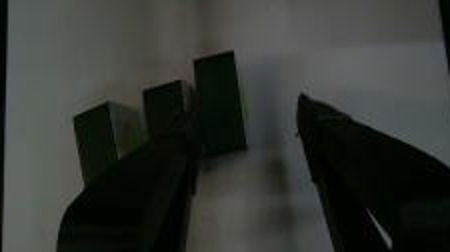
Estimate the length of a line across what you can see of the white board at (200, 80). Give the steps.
Physical span ≈ 27.0 cm
Opposite edges: (9, 80), (449, 80)
Apparent span = 449 - 9 = 440 px
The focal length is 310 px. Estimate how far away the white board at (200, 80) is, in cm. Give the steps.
Depth = focal length * physical span / apparent span = 310 * 27.0 / 440 = 19.0 cm
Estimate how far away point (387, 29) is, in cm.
18.5
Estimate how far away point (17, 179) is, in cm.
19.2
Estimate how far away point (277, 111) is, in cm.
18.4
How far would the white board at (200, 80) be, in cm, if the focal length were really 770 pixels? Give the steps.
Depth = focal length * physical span / apparent span = 770 * 27.0 / 440 = 47.2 cm
